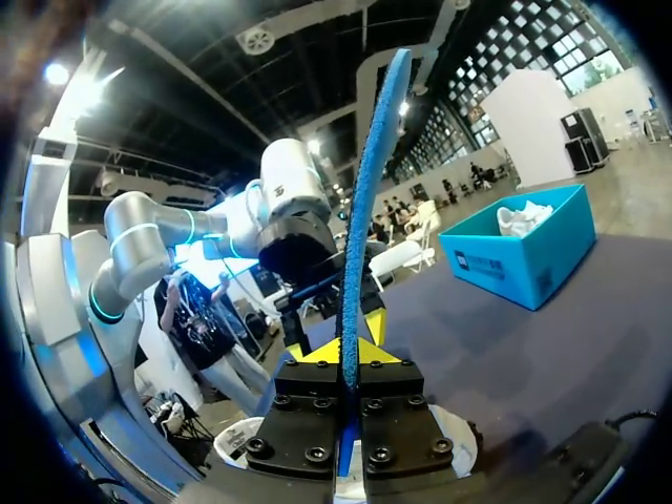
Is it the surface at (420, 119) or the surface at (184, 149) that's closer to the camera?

The surface at (184, 149).

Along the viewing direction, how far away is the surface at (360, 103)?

5.27m.

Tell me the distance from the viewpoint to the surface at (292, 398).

0.07m.

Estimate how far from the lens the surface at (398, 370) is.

0.08m.

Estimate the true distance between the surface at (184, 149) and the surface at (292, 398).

6.11m.

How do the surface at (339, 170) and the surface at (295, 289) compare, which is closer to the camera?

The surface at (295, 289).

